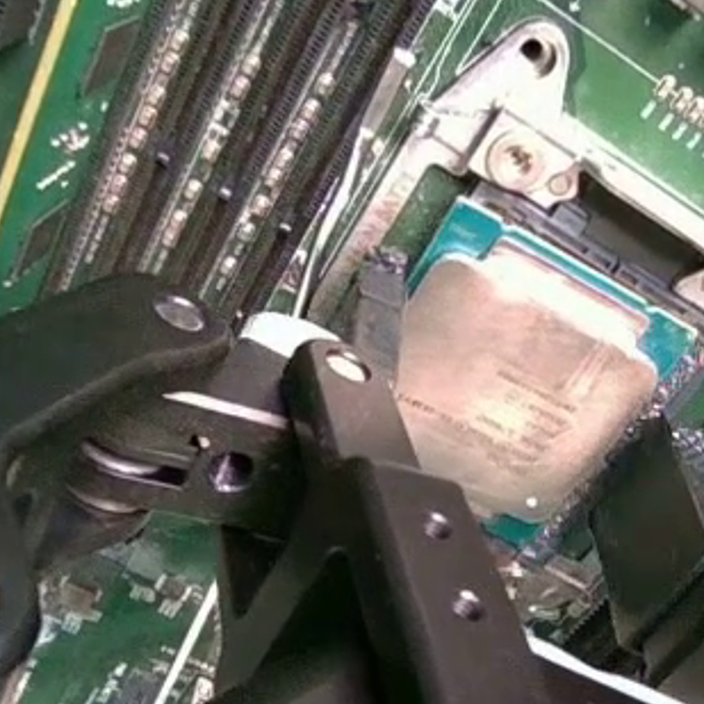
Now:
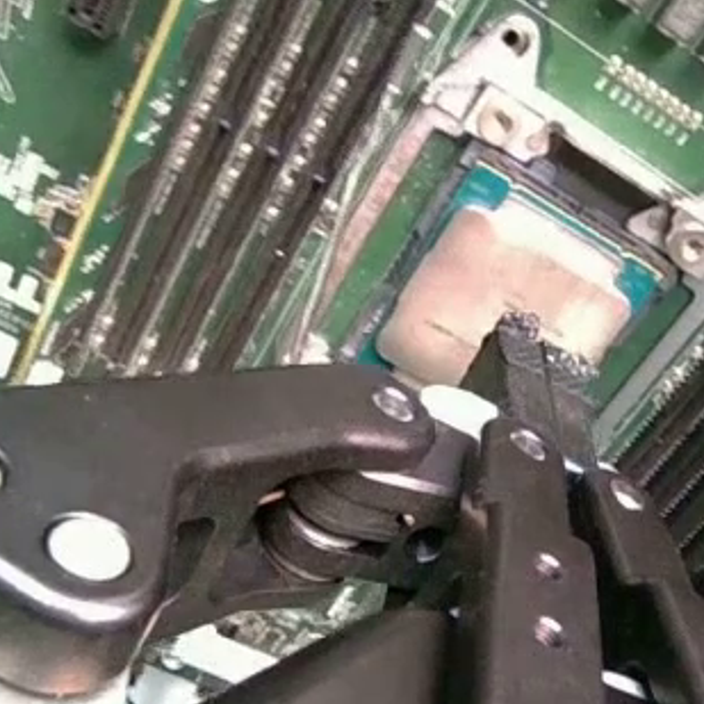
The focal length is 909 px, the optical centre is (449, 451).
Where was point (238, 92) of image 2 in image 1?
[179, 117]
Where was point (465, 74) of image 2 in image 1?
[472, 97]
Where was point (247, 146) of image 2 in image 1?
[195, 184]
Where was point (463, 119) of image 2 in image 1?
[469, 154]
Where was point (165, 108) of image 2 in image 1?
[78, 139]
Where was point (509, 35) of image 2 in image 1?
[529, 47]
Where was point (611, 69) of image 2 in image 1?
[662, 92]
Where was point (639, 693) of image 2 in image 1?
on the gripper
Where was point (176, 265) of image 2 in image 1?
hidden
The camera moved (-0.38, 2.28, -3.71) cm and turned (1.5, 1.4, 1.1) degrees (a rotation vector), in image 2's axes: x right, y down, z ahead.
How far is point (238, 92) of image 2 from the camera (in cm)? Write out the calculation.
Same point in image 1: (179, 117)
Lens distortion: small
Without the rotation = (179, 117) rotated by (-1.5, -1.4, -1.1) degrees = (151, 147)
Parallax in x = 151 - 238 = -87 px
Pixels from centre = 151 - 449 = -298 px
Depth = (focal length * move right - pixels from centre * move ahead) / parallax = (909 * (-0.38) - (-298) * (-3.71)) / (-87) = (-345.42 - 1105.58) / (-87) = -1451 / (-87) = 16.7 cm
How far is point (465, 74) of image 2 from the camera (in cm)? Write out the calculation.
Same point in image 1: (472, 97)
Lens distortion: small
Without the rotation = (472, 97) rotated by (-1.5, -1.4, -1.1) degrees = (443, 124)
Parallax in y = 124 - 74 = 50 px
Pixels from centre = 124 - 451 = -327 px
Depth = (focal length * move down - pixels from centre * move ahead) / parallax = (909 * 2.28 - (-327) * (-3.71)) / 50 = (2072.52 - 1213.17) / 50 = 859.35 / 50 = 17.2 cm
